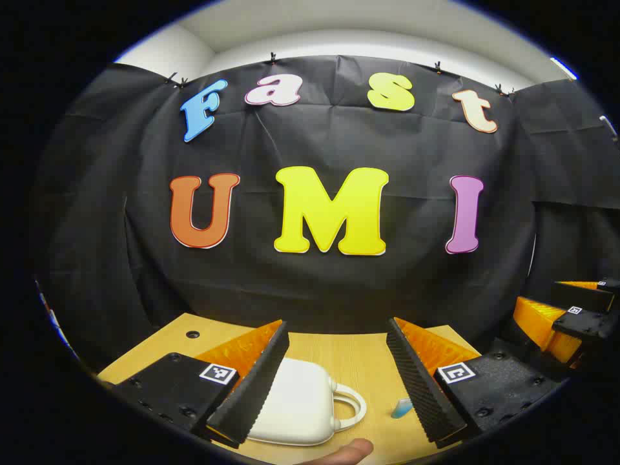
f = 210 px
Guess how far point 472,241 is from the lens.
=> 54.4 centimeters
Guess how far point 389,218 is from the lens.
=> 58.4 centimeters
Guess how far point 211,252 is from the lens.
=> 64.1 centimeters
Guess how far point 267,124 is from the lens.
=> 58.9 centimeters
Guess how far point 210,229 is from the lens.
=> 63.6 centimeters
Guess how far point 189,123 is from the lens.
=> 61.0 centimeters
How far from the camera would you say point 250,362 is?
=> 8.3 centimeters
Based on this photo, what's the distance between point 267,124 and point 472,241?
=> 83.8 centimeters
